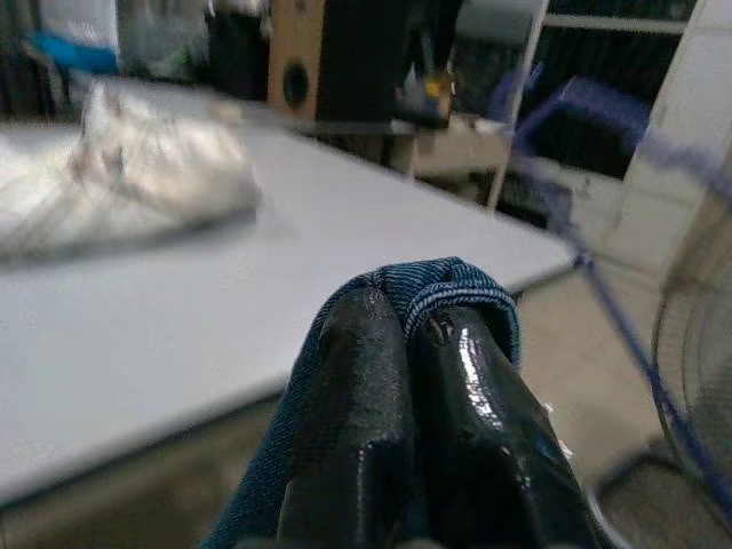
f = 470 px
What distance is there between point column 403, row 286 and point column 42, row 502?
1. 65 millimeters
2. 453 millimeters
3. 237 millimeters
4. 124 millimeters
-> 3. 237 millimeters
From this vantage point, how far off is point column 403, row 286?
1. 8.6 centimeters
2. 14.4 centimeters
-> 1. 8.6 centimeters
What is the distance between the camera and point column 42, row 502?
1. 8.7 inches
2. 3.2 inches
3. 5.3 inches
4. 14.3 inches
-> 1. 8.7 inches
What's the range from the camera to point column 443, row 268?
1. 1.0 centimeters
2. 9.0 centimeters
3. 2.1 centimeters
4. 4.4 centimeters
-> 2. 9.0 centimeters
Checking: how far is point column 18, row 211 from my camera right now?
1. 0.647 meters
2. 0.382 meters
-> 2. 0.382 meters
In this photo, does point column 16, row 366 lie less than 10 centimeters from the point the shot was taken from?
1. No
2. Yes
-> 1. No
